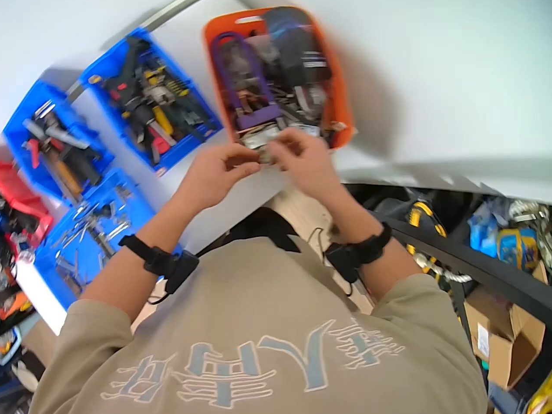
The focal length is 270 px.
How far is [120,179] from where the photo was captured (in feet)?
1.996

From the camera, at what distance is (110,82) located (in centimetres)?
49.1

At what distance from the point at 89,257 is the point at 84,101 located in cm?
45.6

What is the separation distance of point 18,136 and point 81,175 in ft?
0.849

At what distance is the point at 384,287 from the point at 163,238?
1.128 ft

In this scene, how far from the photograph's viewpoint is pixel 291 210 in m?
1.502

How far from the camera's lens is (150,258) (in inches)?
12.97

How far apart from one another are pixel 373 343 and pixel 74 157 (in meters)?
0.768

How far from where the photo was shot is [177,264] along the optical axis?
1.222 ft

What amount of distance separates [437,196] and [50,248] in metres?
1.233

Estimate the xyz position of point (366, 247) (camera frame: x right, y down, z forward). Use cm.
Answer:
(13.9, 5.8, 39.0)

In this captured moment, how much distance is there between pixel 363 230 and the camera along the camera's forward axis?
398mm

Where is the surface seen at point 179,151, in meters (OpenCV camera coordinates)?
(-0.219, -0.134, 0.585)

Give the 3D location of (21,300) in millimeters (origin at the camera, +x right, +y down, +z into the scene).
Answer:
(-1066, 386, 695)

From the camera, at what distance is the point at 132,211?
24.97 inches

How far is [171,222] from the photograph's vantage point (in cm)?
35.1

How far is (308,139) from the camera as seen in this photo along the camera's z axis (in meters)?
0.395

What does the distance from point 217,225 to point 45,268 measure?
1.813 ft
